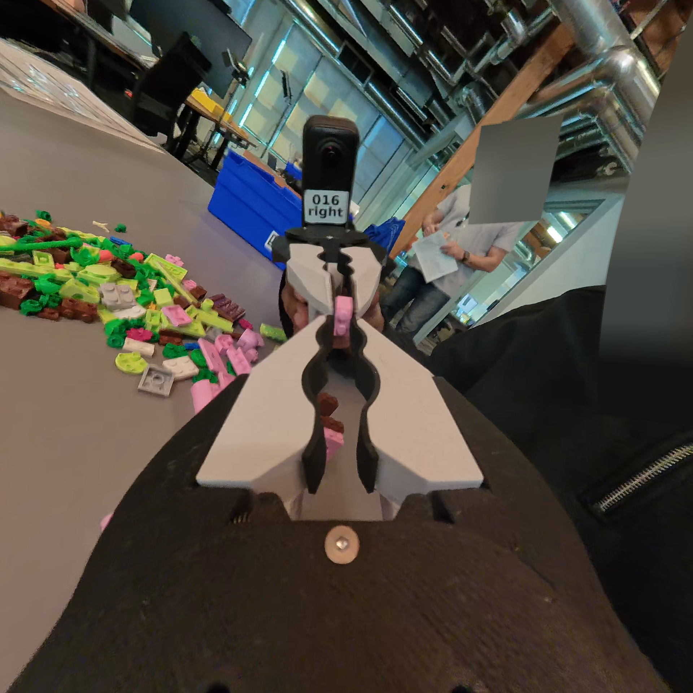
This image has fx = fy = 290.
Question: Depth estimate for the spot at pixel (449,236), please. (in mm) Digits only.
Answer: 1888

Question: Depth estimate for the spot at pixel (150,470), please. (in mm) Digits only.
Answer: 66

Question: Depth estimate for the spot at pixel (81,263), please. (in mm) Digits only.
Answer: 191

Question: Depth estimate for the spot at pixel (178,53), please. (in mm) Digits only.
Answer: 1594

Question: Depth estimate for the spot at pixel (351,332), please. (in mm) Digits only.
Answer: 142

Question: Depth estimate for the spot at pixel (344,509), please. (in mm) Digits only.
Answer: 202

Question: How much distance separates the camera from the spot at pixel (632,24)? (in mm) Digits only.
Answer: 2112

